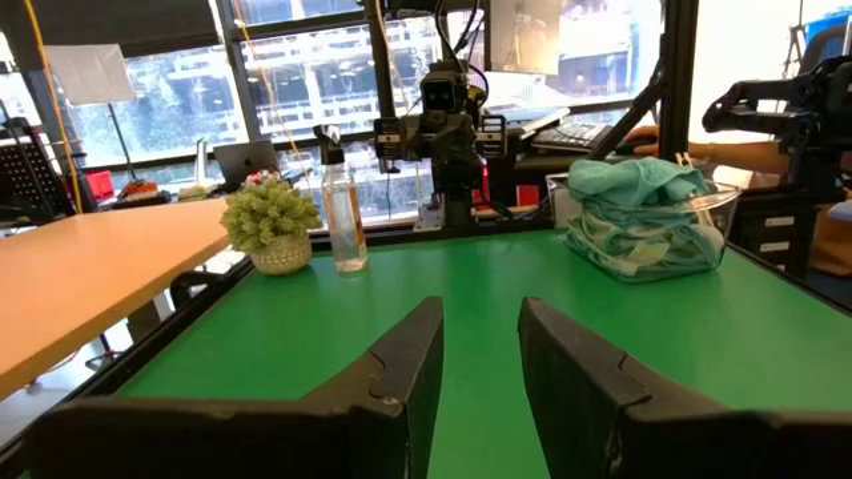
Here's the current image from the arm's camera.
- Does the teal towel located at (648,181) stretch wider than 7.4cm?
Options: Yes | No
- No
